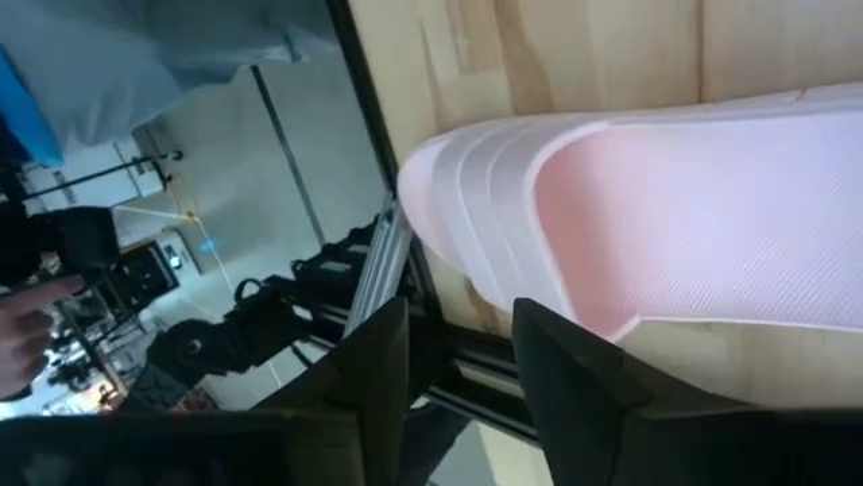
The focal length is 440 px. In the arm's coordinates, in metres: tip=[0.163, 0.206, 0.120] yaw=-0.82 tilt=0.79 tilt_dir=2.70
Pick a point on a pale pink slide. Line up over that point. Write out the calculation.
Pale pink slide: pixel (676, 213)
Where the gripper would land: (660, 155)
Offset right in the picture ≈ 0.014 m
Offset up in the picture ≈ -0.024 m
Picture right, in the arm's axes = (cos(yaw), sin(yaw)) = (cos(-0.82), sin(-0.82)) = (0.682, -0.731)
Picture up, in the arm's axes = (-sin(yaw), cos(yaw)) = (0.731, 0.682)
Move = offset right · picture right + offset up · picture up = 0.014 · (0.682, -0.731) + (-0.024) · (0.731, 0.682) = (-0.008, -0.027) m
Target = tip + move = (0.163, 0.206) + (-0.008, -0.027) = (0.155, 0.179) m
Length of the move = √((-0.008)² + (-0.027)²) = 0.028 m
Already lined up (within 0.02 m)? 0.028 ≥ 0.02, so no
